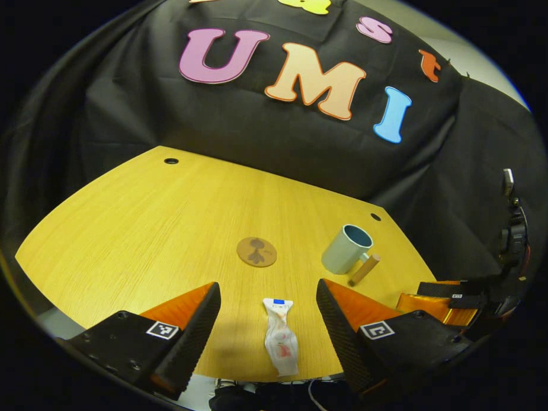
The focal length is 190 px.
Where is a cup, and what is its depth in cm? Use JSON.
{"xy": [348, 247], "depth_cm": 33.3}
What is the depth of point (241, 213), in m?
0.48
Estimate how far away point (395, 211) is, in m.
0.87
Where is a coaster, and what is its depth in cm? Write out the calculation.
Location: (256, 250)
Opposite edges: (237, 248), (276, 256)
Span in pixels = √((276 - 237)² + (256 - 248)²) = 40 px
True span ≈ 8.1 cm
Depth = focal length × true span / span in pixels = 190 × 8.1 / 40 = 38.5 cm
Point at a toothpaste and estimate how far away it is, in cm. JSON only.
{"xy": [282, 350], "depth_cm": 19.5}
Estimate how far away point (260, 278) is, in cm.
31.7
